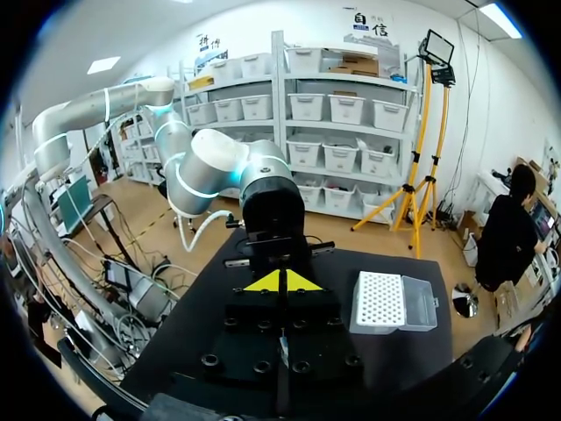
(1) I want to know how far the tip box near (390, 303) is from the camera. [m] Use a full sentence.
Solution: As far as I can tell, the tip box near (390, 303) is 0.29 m from the camera.
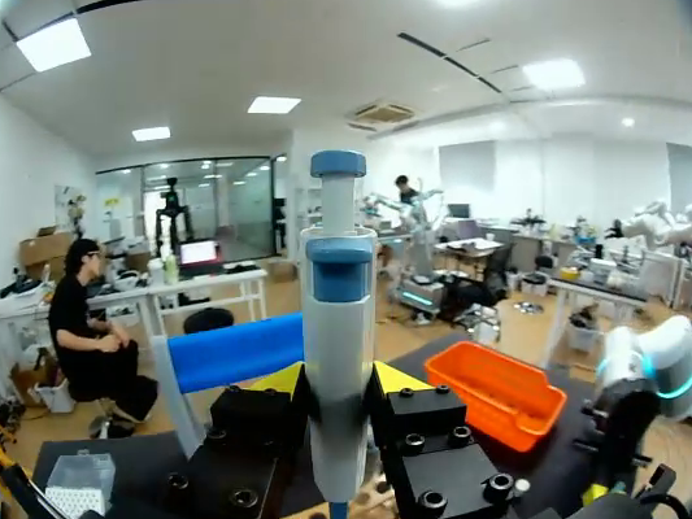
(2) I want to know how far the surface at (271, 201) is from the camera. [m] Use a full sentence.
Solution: As far as I can tell, the surface at (271, 201) is 5.81 m from the camera.
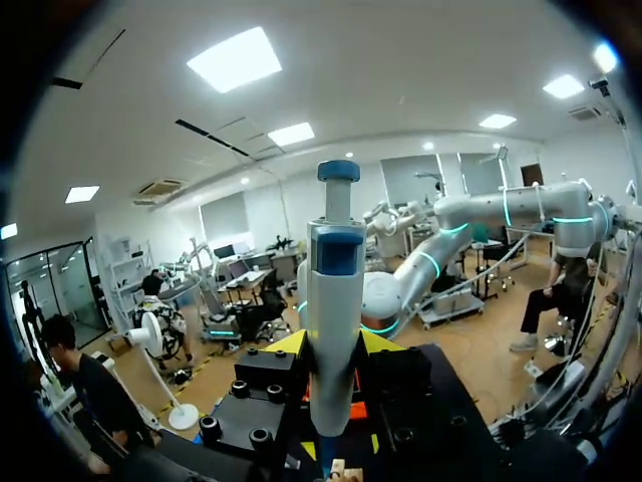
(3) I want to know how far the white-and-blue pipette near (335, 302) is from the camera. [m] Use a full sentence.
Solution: As far as I can tell, the white-and-blue pipette near (335, 302) is 0.09 m from the camera.
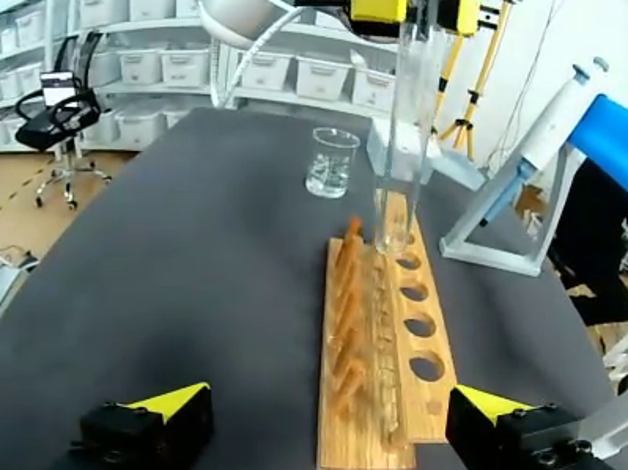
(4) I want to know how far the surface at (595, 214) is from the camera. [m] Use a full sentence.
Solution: As far as I can tell, the surface at (595, 214) is 1.10 m from the camera.
